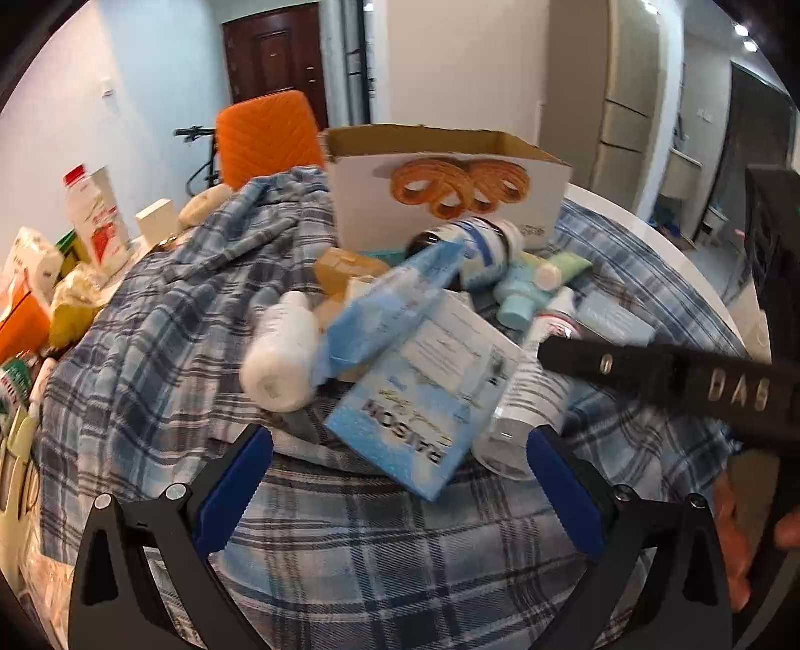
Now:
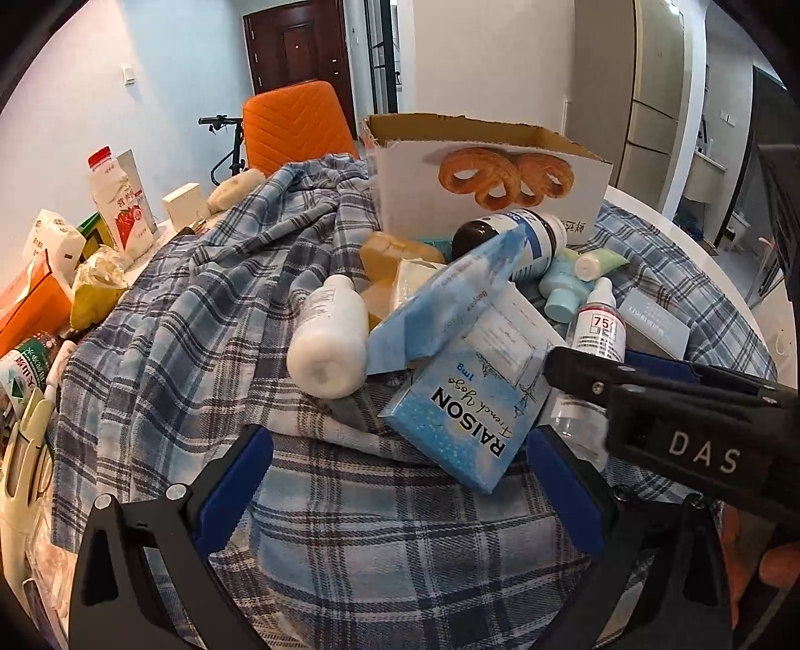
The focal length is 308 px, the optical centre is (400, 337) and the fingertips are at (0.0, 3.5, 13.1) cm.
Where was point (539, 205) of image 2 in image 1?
[494, 212]
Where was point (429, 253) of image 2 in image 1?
[378, 267]
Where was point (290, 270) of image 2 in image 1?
[251, 287]
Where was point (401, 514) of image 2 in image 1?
[351, 520]
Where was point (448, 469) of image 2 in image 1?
[391, 477]
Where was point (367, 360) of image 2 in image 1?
[313, 375]
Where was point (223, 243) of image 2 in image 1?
[191, 261]
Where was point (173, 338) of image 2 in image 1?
[143, 357]
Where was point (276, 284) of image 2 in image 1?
[238, 301]
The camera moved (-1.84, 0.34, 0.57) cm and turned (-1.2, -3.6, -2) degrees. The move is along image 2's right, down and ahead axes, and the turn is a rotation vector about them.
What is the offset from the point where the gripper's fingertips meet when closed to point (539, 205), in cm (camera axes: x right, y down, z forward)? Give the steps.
Same point in image 1: (494, 212)
Lens distortion: too large to triangulate
Depth by eye ≈ 22.5 cm
Right of the camera ≈ 11.8 cm
Down from the camera ≈ -11.2 cm
From the fingertips = (right, down, depth) − fingertips = (11.8, -11.2, 22.5) − (0.0, 3.5, 13.1) = (11.8, -14.7, 9.4) cm
Is that point where the fingertips would close? no
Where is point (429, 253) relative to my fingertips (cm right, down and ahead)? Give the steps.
Same point in image 1: (378, 267)
Lens distortion: small
Without the rotation = (378, 267) rotated by (1.2, 3.6, 2) degrees = (400, 260)
Parallax in x = 400 − 429 = -29 px
Pixels from centre = 400 − 400 = 0 px
Depth = (focal length × move right − pixels from centre × move ahead) ÷ parallax = (308 × (-1.84) − 0 × 0.57) ÷ (-29) = (-566.72 − 0) ÷ (-29) = -566.72 ÷ (-29) = 19.5 cm
Right of the camera ≈ 1.9 cm
Down from the camera ≈ -5.5 cm
From the fingertips = (right, down, depth) − fingertips = (1.9, -5.5, 19.5) − (0.0, 3.5, 13.1) = (1.9, -9.0, 6.4) cm
Is that point where the fingertips would close? no
